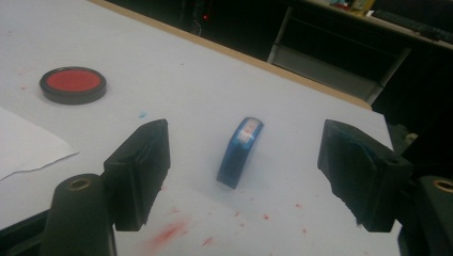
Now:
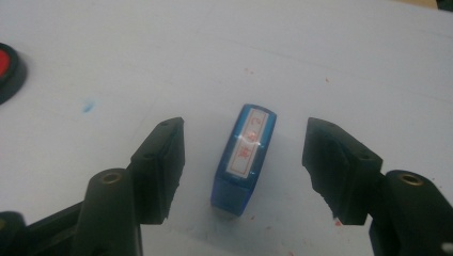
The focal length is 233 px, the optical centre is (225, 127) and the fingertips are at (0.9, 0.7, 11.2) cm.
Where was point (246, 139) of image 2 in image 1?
[244, 132]
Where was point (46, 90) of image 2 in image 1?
[117, 102]
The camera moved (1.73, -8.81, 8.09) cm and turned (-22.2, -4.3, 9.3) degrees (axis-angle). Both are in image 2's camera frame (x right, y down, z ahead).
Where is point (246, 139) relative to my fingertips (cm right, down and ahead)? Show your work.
Match in image 1: (244, 132)
Lens distortion: small
Corrected for the turn = (244, 132) rotated by (22.2, 4.3, -9.3) degrees = (257, 33)
Disparity in y = 33 − 139 = -106 px
Pixels from centre = 33 − 127 = -94 px
Depth = (focal length × move down − pixels from centre × move ahead) / disparity = (233 × (-8.81) − (-94) × 8.09) / (-106) = (-2052.73 − (-760.46)) / (-106) = -1292.27 / (-106) = 12.2 cm
Right of the camera = (x − centre x) × depth / focal length = (246 − 225) × 12.2 / 233 = 1.1 cm
Down from the camera = (y − centre y) × depth / focal length = (139 − 127) × 12.2 / 233 = 0.6 cm
Offset = (right, down, depth) − fingertips = (1.1, 0.6, 12.2) − (0.9, 0.7, 11.2) = (0.2, -0.1, 1.0) cm
Between the fingers? maybe
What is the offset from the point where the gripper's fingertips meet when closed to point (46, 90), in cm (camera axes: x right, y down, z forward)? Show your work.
Match in image 1: (117, 102)
Lens distortion: small
Corrected for the turn = (117, 102) rotated by (22.2, 4.3, -9.3) degrees = (117, 24)
Disparity in x = 117 − 46 = 71 px
Pixels from centre = 117 − 225 = -108 px
Depth = (focal length × move right − pixels from centre × move ahead) / disparity = (233 × 1.73 − (-108) × 8.09) / 71 = (403.09 − (-873.72)) / 71 = 1276.81 / 71 = 18.0 cm
Right of the camera ≈ -14.0 cm
Down from the camera ≈ -3.0 cm
Offset = (right, down, depth) − fingertips = (-14.0, -3.0, 18.0) − (0.9, 0.7, 11.2) = (-14.9, -3.7, 6.8) cm
Between the fingers? no
